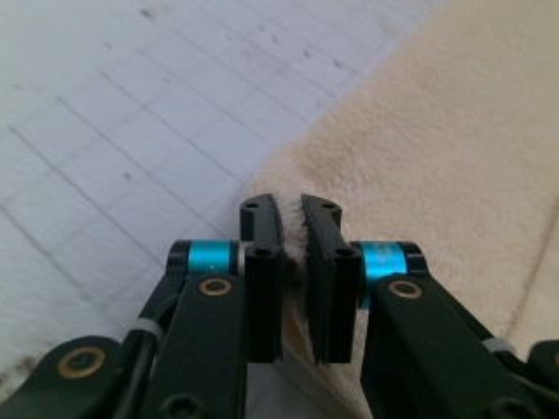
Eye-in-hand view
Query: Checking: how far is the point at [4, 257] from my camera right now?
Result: approx. 0.103 m
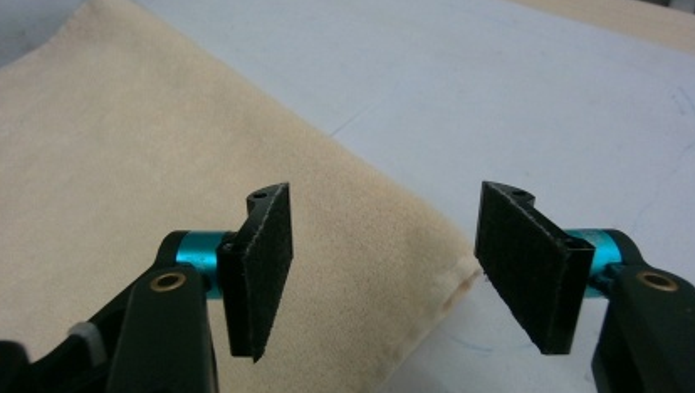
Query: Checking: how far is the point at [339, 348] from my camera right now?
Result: approx. 0.131 m
